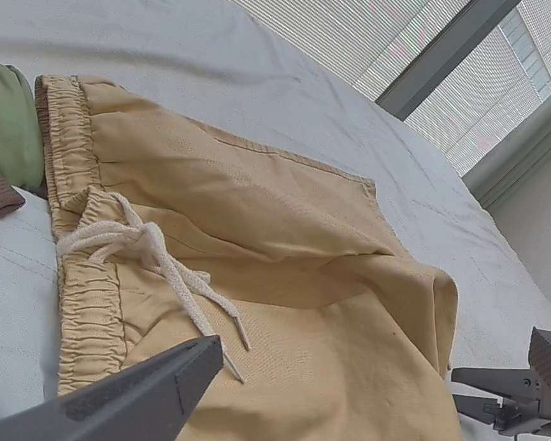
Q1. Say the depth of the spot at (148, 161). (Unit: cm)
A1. About 22 cm

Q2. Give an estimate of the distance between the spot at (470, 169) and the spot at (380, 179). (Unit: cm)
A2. About 136 cm

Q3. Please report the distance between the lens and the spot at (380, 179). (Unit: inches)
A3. About 25 in

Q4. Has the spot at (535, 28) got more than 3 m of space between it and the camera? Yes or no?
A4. No

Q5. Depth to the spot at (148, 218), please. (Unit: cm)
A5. About 22 cm

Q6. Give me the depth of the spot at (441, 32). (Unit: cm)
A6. About 114 cm

